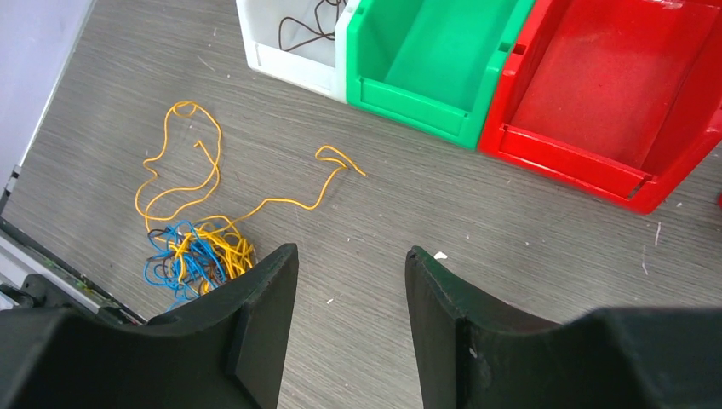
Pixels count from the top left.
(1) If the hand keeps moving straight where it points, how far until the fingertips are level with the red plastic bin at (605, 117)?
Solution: 6.0 inches.
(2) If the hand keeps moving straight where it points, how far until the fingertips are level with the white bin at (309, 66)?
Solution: 9.0 inches.
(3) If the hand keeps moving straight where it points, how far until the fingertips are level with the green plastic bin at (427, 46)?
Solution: 9.9 inches.
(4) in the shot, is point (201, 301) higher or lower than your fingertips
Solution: Lower.
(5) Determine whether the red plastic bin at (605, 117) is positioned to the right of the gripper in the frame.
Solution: Yes.
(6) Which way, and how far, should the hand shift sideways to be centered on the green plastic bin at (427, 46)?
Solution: 2.7 inches to the right.
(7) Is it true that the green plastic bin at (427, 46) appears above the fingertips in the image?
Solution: Yes.
